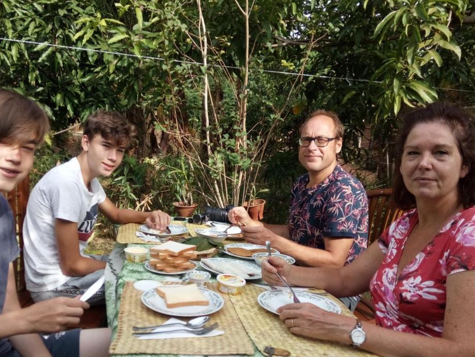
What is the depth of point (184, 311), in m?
1.339
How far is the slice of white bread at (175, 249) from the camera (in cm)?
180.0
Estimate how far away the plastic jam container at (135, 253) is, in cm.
183.4
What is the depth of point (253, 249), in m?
2.172
